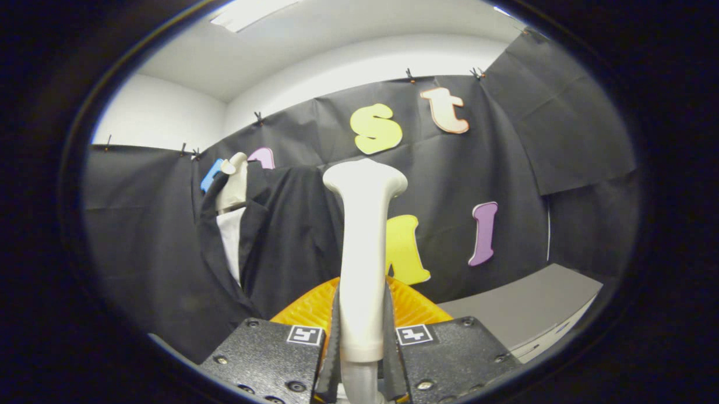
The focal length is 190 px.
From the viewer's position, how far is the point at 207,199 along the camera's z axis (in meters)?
0.344

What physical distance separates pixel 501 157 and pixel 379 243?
76.6cm

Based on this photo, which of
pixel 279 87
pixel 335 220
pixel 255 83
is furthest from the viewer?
pixel 255 83

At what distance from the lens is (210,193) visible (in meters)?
0.352

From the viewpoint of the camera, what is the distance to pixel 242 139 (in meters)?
0.857

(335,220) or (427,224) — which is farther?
(427,224)

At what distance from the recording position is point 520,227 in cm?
55.2

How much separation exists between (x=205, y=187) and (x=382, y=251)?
1.178 meters

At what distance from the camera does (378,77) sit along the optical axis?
93.8 cm

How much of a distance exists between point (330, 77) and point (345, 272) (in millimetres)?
1541

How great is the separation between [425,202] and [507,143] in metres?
0.485

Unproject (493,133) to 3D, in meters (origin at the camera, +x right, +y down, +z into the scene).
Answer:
(0.563, -0.334, 0.586)

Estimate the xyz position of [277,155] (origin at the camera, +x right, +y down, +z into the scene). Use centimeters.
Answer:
(-38.2, -25.0, 79.2)

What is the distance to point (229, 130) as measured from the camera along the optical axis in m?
1.434

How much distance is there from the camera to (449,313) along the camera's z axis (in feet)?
1.222

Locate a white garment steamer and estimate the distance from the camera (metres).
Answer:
(363,252), 0.124 metres

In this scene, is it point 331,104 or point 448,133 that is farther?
point 331,104

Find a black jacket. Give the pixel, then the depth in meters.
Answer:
(277, 241), 0.289 meters

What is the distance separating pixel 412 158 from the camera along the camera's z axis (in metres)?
0.672
